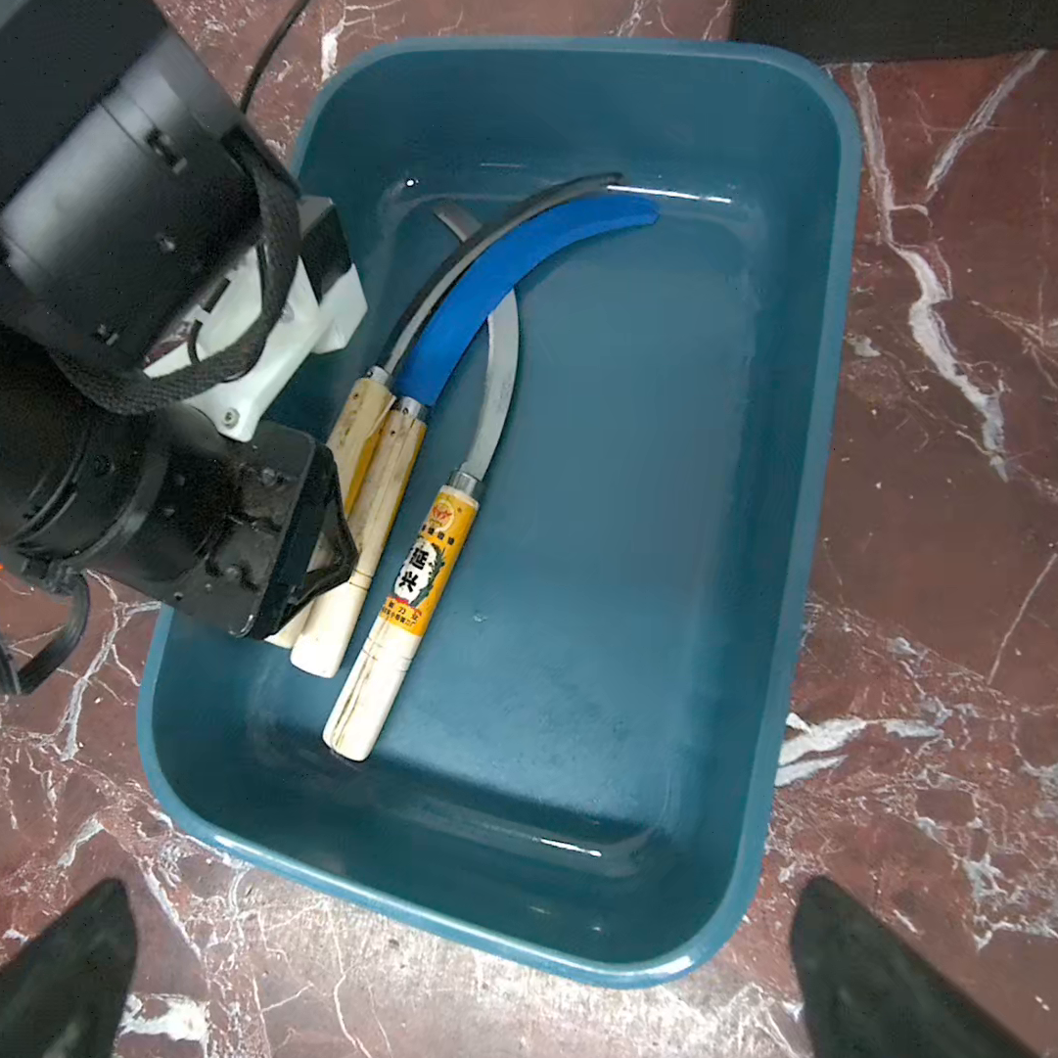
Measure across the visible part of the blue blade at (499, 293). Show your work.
Real size ≈ 15.3 cm
Edges: (394, 381), (621, 193)
Size in pixels = sqrt((621 - 394)^2 + (381 - 193)^2) = 295 px
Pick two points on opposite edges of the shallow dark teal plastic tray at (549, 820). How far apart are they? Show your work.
Real size ≈ 35.3 cm
Edges: (425, 928), (579, 41)
Size in pixels = sqrt((579 - 425)^2 + (928 - 41)^2) = 900 px
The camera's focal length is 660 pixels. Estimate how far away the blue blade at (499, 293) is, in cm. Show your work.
Distance = focal length * real size / size in pixels = 660 * 15.3 / 295 = 34.2 cm
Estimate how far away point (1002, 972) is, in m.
0.261
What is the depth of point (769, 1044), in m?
0.272
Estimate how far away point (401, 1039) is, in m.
0.301
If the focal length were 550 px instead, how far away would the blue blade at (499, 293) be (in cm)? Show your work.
Distance = focal length * real size / size in pixels = 550 * 15.3 / 295 = 28.5 cm
